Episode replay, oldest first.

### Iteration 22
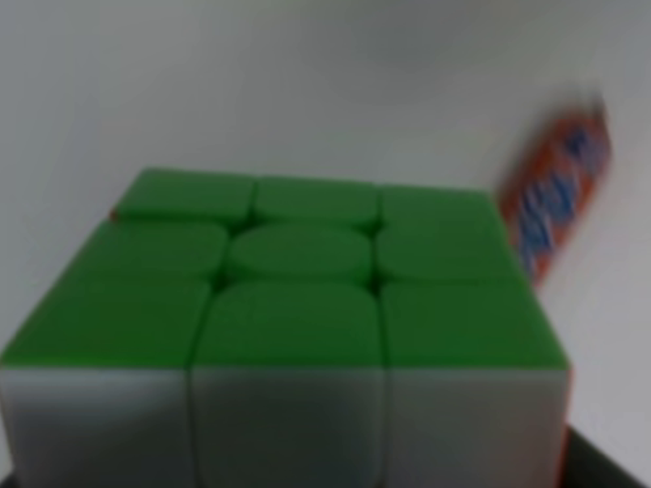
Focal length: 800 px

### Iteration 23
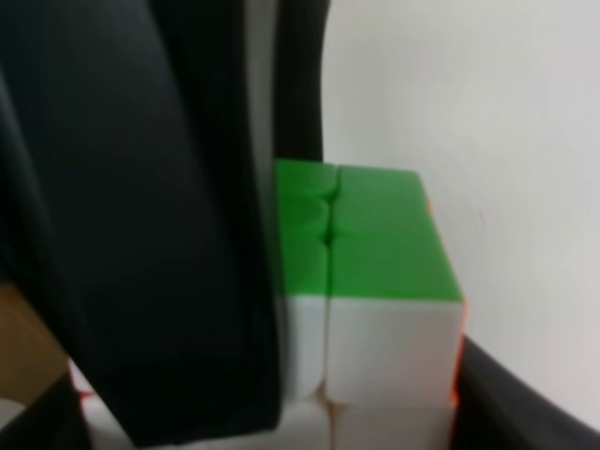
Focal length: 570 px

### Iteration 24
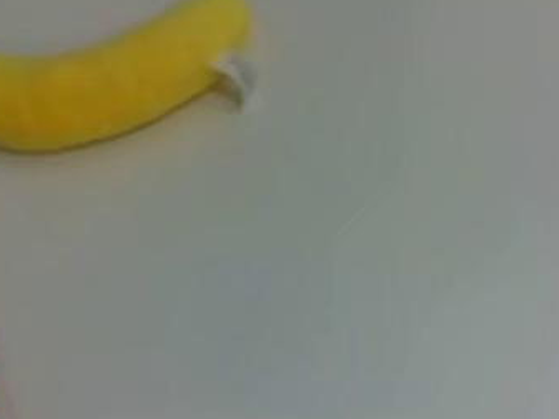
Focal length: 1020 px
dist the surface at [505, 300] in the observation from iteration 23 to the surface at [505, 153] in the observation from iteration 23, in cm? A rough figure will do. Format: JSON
{"result_cm": 13}

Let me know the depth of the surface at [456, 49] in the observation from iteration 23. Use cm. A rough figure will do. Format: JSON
{"result_cm": 47}

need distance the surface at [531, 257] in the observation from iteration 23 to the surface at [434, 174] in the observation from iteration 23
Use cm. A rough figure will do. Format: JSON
{"result_cm": 10}

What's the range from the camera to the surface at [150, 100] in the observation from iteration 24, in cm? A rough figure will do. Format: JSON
{"result_cm": 55}

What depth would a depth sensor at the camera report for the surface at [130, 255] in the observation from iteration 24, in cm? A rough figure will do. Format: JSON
{"result_cm": 50}

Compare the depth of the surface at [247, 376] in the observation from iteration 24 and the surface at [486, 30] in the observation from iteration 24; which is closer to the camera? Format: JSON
{"result": "surface at [247, 376] in the observation from iteration 24"}

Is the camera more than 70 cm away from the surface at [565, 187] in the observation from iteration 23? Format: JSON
{"result": false}

